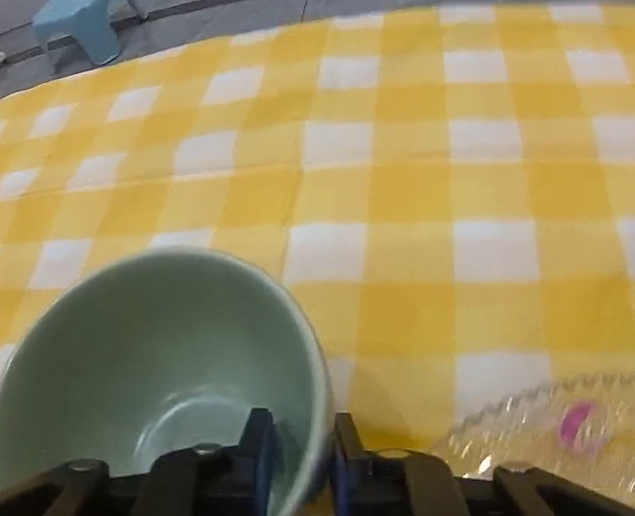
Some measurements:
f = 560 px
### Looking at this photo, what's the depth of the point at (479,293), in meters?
about 0.184m

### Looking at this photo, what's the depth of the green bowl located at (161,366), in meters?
about 0.153m

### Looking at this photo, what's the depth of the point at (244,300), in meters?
about 0.137m

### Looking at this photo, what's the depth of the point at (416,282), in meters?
about 0.192m

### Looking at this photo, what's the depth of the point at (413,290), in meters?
about 0.190m

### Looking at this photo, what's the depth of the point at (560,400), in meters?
about 0.145m

